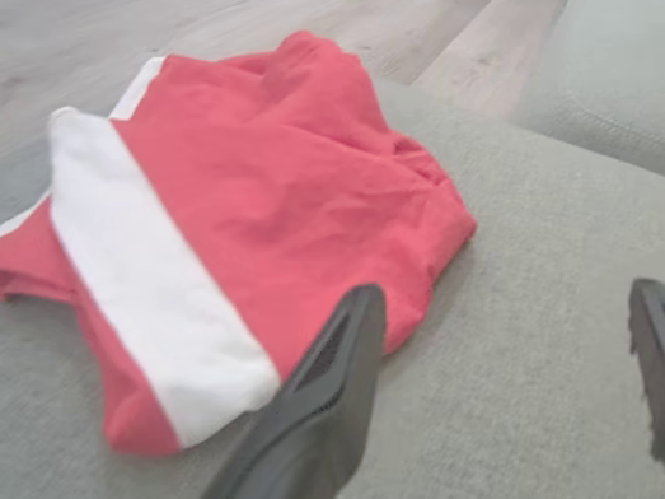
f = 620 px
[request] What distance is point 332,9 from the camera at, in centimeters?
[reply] 161.4
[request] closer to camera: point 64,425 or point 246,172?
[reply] point 64,425
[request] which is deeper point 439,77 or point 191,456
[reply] point 439,77
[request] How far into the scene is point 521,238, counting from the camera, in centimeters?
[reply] 31.6
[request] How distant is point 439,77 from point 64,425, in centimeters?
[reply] 131.8
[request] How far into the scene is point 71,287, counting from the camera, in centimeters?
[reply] 24.2
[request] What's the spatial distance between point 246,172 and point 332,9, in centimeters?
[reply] 146.8
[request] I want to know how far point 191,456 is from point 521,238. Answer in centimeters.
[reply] 18.8
